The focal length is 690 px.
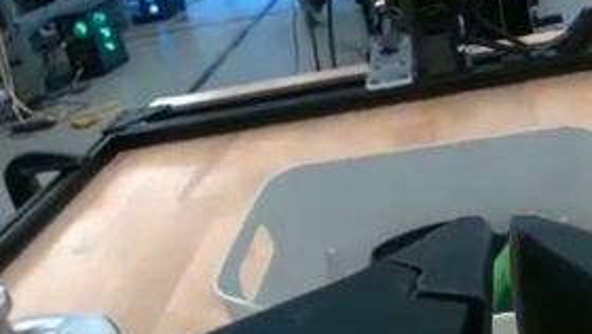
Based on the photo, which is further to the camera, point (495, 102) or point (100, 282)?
point (495, 102)

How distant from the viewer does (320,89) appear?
774 mm

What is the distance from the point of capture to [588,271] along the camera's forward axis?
0.07 metres

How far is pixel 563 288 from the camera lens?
7.6cm

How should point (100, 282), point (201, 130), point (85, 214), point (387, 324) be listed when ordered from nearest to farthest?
1. point (387, 324)
2. point (100, 282)
3. point (85, 214)
4. point (201, 130)

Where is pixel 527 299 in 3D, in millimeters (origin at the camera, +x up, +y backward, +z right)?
(-18, -88, 31)

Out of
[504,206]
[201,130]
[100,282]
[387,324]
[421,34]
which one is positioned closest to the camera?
[387,324]

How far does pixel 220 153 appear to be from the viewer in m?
0.71

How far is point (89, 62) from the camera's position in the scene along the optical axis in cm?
424.3

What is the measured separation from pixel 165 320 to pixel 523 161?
24.3cm

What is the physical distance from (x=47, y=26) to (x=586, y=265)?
4.44m

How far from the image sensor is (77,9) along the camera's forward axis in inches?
165.66

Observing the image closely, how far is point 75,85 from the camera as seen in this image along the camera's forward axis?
4164 mm

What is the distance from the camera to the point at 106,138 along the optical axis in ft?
2.59

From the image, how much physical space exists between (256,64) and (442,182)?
326.8cm

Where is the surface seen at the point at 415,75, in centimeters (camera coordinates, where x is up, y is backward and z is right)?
(9.9, -72.6, 12.9)

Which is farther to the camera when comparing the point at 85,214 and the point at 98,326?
the point at 85,214

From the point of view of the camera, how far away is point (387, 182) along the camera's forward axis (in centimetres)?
40.8

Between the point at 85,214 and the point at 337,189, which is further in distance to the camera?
the point at 85,214

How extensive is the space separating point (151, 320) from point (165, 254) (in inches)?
3.29

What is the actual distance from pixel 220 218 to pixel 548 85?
0.35 metres

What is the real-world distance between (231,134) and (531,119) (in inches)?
12.63

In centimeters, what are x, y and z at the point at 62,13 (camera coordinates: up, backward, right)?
(88.5, -417.6, -130.7)
